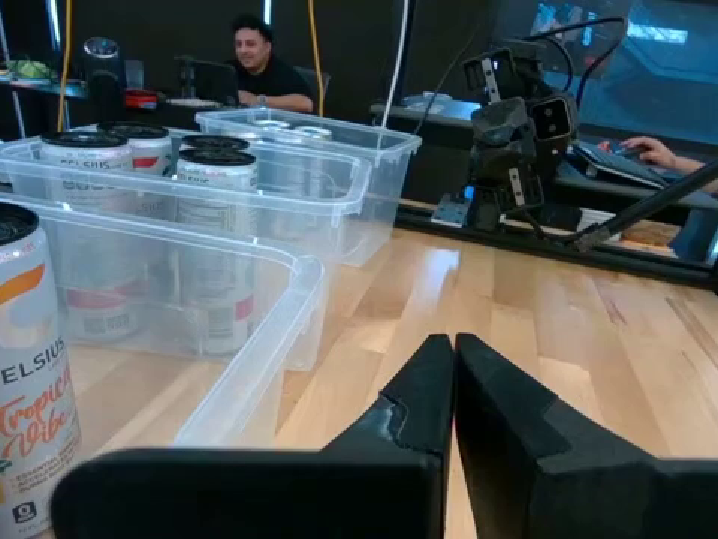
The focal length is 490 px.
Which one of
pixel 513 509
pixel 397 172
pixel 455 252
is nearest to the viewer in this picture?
pixel 513 509

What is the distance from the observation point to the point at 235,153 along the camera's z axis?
383mm

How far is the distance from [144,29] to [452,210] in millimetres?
3134

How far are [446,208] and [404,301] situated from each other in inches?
12.54

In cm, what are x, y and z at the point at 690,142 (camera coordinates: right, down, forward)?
(199.1, -76.1, 276.3)

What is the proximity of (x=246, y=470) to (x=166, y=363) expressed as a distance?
386mm

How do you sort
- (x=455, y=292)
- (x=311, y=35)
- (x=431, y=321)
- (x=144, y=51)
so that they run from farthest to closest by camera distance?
(x=144, y=51)
(x=311, y=35)
(x=455, y=292)
(x=431, y=321)

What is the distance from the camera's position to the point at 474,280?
0.606 metres

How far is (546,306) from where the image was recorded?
0.560m

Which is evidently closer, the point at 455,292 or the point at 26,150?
the point at 26,150

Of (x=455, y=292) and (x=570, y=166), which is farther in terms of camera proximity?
(x=570, y=166)

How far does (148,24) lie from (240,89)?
40.92 inches

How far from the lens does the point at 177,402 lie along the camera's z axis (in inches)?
13.84

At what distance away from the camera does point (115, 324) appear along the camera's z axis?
1.266 ft

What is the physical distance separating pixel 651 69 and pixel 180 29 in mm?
2853

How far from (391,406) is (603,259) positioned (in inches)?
29.00

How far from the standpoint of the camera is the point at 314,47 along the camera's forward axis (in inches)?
112.75

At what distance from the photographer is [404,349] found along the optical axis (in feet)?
1.460

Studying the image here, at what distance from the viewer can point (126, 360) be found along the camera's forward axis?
389 mm

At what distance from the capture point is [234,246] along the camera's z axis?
0.798 feet

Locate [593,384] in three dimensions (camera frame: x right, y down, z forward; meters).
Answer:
(0.212, 0.104, 0.422)

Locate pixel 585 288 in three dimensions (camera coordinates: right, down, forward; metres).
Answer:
(0.305, 0.025, 0.629)
